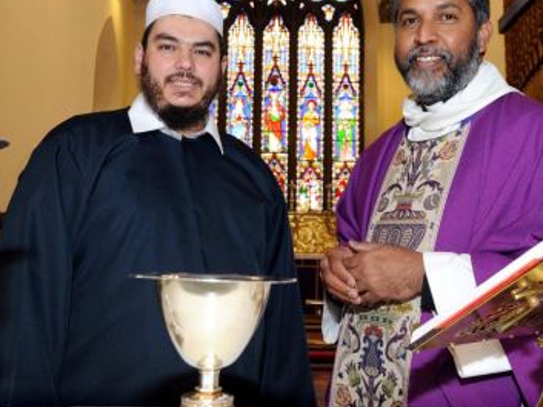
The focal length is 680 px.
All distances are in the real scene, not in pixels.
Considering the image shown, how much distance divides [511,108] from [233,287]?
4.85 feet

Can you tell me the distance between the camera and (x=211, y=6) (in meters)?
2.31

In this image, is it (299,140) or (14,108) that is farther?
(299,140)

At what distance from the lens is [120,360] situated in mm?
1941

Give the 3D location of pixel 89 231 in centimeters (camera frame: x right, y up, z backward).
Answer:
(-53, -8, -204)

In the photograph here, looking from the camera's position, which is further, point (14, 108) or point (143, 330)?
point (14, 108)

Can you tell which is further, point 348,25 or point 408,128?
point 348,25

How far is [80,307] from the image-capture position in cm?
201

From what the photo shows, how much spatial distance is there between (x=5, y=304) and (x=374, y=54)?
10.1 m

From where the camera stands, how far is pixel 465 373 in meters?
1.62

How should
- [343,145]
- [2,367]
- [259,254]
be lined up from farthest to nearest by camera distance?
1. [343,145]
2. [259,254]
3. [2,367]

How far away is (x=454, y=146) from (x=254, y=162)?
0.69 metres

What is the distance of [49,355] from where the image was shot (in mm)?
1913

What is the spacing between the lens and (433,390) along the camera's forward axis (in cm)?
185

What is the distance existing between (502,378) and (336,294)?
50 cm

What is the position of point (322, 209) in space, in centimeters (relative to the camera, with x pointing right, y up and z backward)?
(84, -10, -1108)

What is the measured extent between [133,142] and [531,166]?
1.21 metres

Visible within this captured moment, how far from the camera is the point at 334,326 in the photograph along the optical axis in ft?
7.48

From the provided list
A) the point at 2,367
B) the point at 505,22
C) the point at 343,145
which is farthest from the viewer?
the point at 343,145

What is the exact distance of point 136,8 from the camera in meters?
11.2

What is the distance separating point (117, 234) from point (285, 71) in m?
9.96

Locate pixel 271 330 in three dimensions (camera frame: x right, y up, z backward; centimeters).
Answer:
(0, -40, -216)

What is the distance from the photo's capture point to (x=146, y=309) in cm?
195
